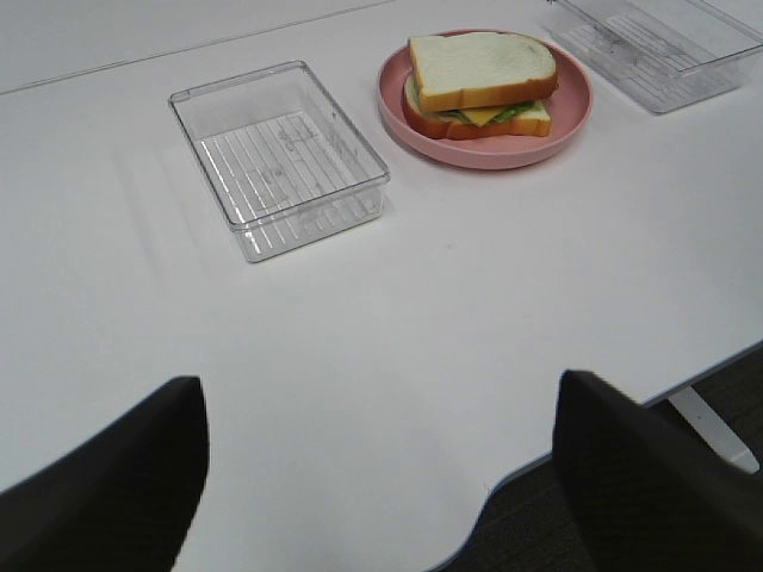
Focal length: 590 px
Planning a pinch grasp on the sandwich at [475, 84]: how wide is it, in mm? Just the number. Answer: 147
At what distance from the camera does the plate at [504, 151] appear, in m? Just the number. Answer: 0.553
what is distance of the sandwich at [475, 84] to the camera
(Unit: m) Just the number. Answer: 0.534
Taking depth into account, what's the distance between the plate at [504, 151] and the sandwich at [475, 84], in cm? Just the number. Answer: 6.8
